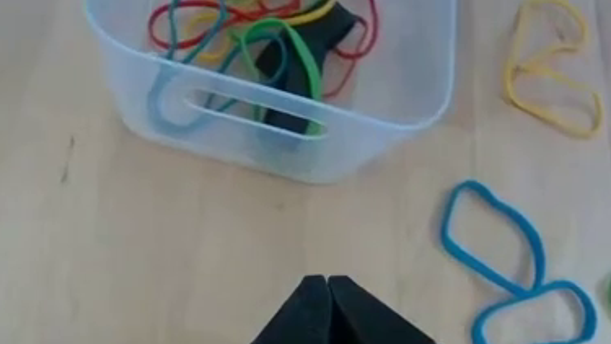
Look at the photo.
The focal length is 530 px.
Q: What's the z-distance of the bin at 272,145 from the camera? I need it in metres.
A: The bin at 272,145 sits about 0.236 metres away.
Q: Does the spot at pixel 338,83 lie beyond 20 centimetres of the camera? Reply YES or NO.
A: YES
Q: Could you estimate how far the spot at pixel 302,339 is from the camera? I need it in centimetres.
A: I'd say 7.4 centimetres.
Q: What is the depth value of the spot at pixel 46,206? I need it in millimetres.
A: Depth: 222 millimetres.
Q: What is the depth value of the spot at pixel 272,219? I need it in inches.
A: Depth: 10.0 inches.
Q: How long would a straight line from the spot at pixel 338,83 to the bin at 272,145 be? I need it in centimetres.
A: Best guess: 7.3 centimetres.
